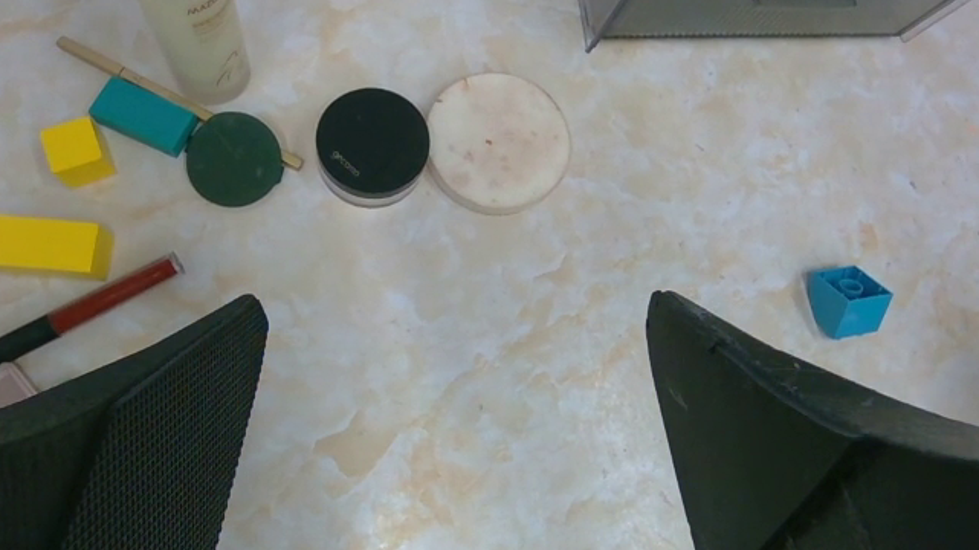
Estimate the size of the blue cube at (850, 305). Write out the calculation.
Physical size ≈ 4.3 cm
Edges: (844, 266), (856, 335)
Apparent size = √((856 − 844)² + (335 − 266)²) = 70 px
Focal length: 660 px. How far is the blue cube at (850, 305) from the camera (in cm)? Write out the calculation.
Distance from the camera = focal length × physical size ÷ apparent size = 660 × 4.3 ÷ 70 = 40.5 cm
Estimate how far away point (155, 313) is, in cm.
34.3
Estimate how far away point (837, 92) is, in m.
0.458
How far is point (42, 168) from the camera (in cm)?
35.3
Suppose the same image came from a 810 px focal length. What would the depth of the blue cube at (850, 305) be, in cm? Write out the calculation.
Distance from the camera = focal length × physical size ÷ apparent size = 810 × 4.3 ÷ 70 = 49.8 cm
